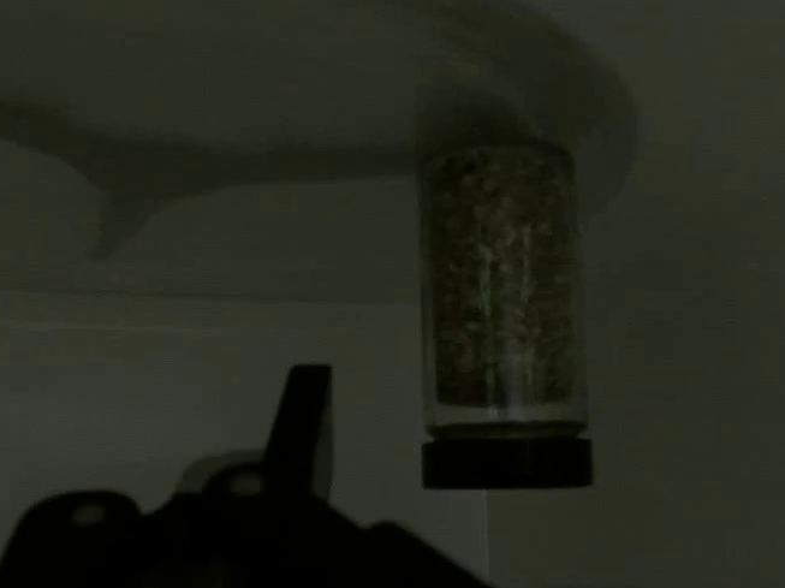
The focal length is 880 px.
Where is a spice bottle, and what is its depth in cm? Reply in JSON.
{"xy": [505, 281], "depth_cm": 21.9}
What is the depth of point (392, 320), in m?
0.458
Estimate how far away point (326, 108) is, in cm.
21.4
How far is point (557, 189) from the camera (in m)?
0.226
